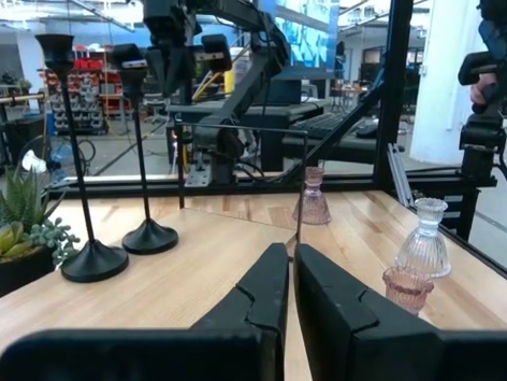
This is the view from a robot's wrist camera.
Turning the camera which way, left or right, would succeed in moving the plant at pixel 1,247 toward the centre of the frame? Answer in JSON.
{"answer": "left"}
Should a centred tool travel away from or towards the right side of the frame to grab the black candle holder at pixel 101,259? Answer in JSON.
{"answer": "away from"}
